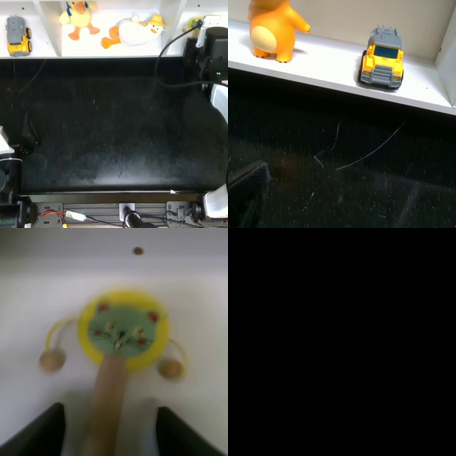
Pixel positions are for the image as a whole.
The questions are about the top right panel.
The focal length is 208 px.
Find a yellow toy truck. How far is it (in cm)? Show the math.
Location: (383, 57)
Opposite edges: (363, 53), (402, 60)
Apparent size = sqrt((402 - 363)^2 + (60 - 53)^2) = 40 px
Real size ≈ 5.5 cm
Distance from the camera = focal length * real size / apparent size = 208 * 5.5 / 40 = 28.6 cm
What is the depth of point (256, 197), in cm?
8.8
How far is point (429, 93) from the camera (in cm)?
30.9
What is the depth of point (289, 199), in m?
0.238
